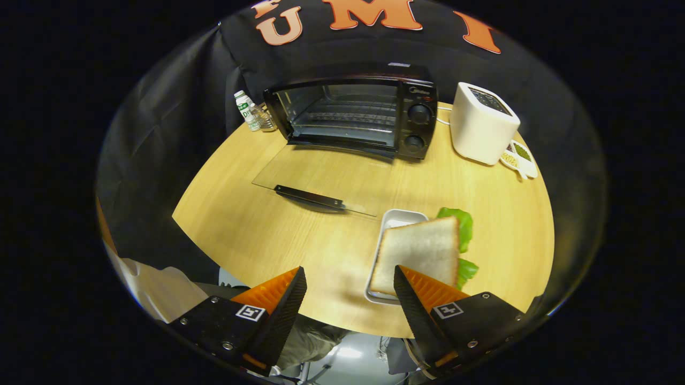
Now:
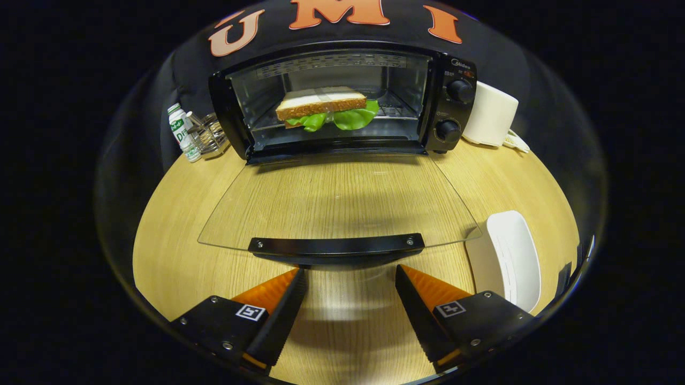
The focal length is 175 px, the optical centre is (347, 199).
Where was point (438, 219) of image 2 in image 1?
[375, 199]
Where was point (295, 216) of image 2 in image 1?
[303, 178]
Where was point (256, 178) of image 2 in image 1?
[292, 152]
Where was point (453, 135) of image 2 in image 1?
[415, 146]
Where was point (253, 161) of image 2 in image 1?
[291, 142]
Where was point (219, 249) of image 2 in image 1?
[259, 187]
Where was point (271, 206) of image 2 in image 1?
[294, 170]
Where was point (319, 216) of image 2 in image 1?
[314, 180]
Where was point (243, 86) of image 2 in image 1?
[286, 95]
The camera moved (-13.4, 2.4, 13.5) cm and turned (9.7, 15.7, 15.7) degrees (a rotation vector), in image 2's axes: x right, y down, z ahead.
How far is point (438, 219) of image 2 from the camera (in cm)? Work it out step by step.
In image 1: (375, 199)
Lens distortion: too large to triangulate
Depth by eye ≈ 18.2 cm
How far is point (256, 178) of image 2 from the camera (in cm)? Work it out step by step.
In image 1: (292, 152)
Lens distortion: too large to triangulate
Depth by eye ≈ 24.2 cm
